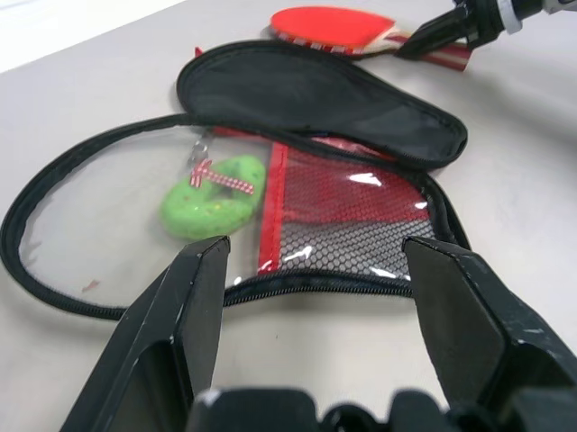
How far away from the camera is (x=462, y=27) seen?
34.6 cm

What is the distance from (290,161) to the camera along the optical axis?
0.231m

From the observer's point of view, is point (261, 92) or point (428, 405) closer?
point (428, 405)

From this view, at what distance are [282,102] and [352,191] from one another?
125mm

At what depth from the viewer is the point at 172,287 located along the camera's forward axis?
0.070m

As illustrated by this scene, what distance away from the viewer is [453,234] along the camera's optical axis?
8.01 inches

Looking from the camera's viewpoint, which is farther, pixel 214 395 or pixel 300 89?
pixel 300 89

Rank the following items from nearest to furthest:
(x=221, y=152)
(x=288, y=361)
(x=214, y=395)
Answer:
(x=214, y=395), (x=288, y=361), (x=221, y=152)

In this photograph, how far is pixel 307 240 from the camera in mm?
186

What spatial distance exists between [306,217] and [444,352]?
0.413ft

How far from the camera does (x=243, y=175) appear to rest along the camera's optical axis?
214mm

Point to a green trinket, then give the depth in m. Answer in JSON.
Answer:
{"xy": [212, 196], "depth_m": 0.203}

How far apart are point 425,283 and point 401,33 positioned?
0.391 meters

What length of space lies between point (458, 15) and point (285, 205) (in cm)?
29.2

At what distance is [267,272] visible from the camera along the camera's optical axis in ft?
0.551

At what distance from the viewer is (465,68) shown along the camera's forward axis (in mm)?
392

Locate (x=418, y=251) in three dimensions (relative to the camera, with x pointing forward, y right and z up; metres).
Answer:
(0.098, 0.036, -0.009)

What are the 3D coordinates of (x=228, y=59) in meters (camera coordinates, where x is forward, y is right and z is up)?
(0.351, -0.060, 0.158)
